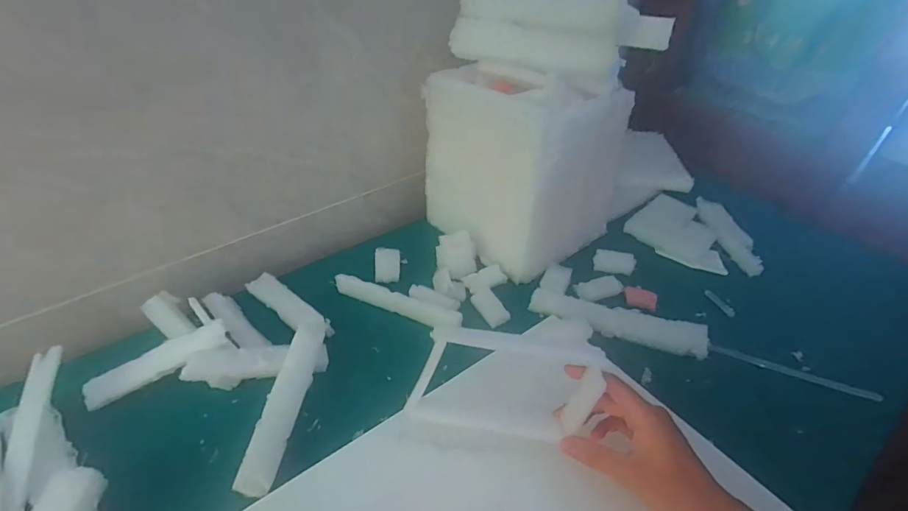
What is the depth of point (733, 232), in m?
0.70
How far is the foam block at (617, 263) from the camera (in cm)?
65.5
